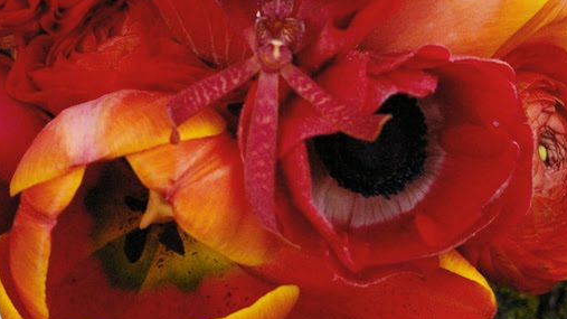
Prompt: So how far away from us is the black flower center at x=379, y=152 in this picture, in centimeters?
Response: 44.8

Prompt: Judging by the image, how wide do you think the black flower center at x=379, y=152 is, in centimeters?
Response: 2.3

